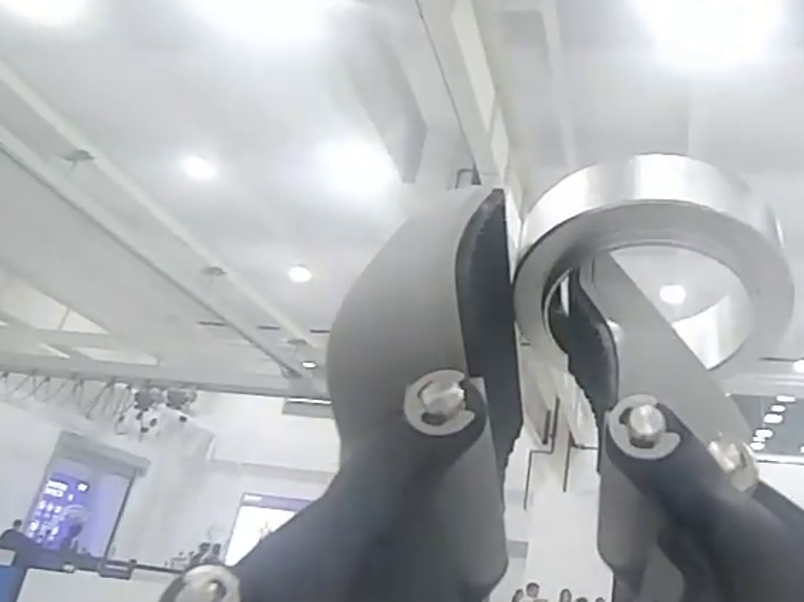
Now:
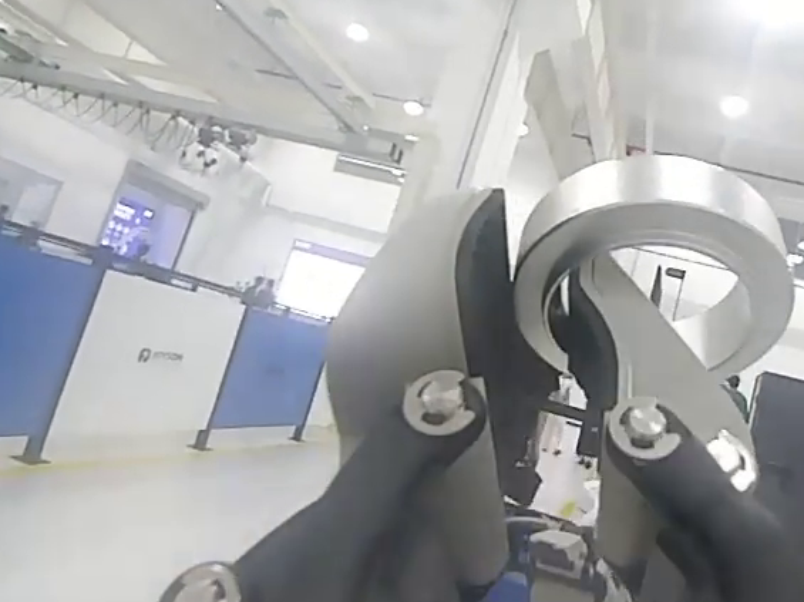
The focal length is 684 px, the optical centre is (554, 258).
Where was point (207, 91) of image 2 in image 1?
[145, 352]
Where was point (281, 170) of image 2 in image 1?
[225, 421]
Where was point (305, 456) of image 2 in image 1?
out of view
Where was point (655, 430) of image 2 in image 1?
on the gripper
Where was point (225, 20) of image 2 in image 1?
[164, 279]
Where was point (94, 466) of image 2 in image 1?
out of view
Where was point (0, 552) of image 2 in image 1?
out of view
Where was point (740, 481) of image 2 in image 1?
on the gripper
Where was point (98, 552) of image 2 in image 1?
out of view
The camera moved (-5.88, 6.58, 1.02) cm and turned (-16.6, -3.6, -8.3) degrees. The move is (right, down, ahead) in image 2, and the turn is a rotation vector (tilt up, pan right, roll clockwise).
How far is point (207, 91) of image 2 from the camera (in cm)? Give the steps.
Same point in image 1: (145, 352)
Lens distortion: too large to triangulate
Depth by eye ≈ 655.6 cm
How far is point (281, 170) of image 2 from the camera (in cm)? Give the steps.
Same point in image 1: (225, 421)
Lens distortion: small
Without the rotation = (225, 421) rotated by (16.6, 3.6, 8.3) degrees = (276, 175)
Parallax in x = 276 - 281 = -5 px, too small to triangulate
Depth by eye ≈ 670.8 cm
